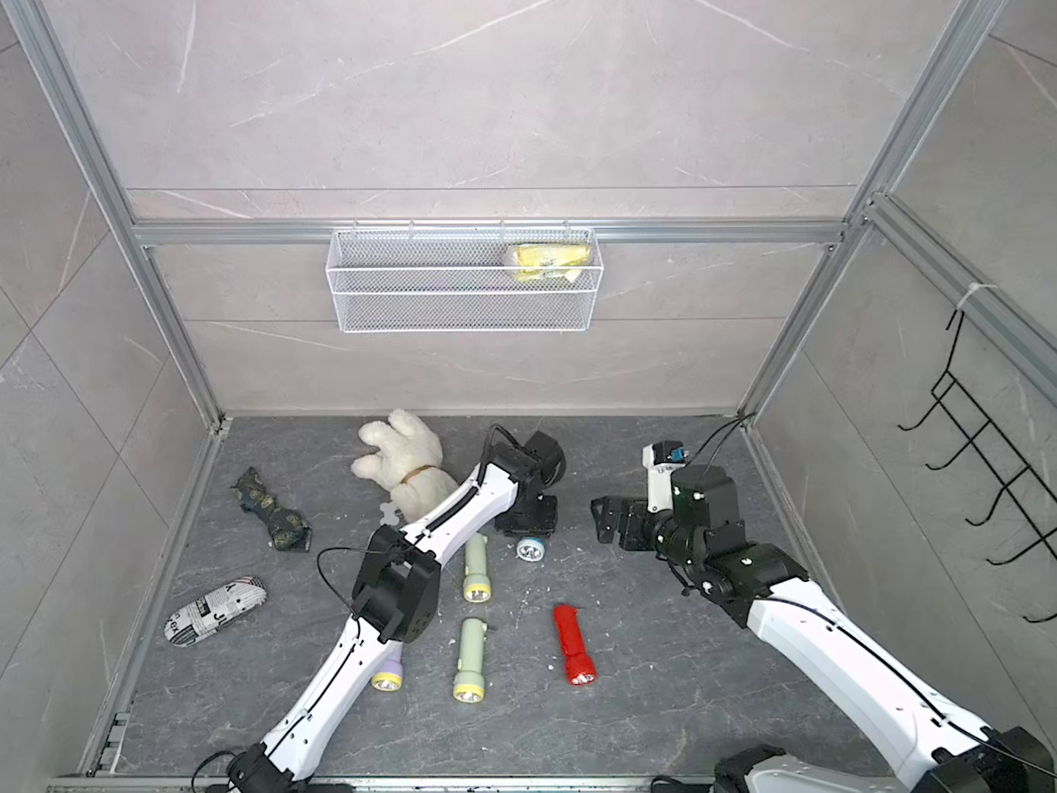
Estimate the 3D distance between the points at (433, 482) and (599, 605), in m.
0.353
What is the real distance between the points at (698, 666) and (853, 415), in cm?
52.2
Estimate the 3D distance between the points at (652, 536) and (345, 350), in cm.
71.9
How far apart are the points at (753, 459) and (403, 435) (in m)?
0.740
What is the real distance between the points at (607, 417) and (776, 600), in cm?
73.9
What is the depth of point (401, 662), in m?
0.870
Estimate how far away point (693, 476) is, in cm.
63.2
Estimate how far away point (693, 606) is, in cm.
94.7
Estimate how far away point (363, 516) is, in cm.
106.6
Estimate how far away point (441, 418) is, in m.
1.233
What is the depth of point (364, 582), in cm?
69.5
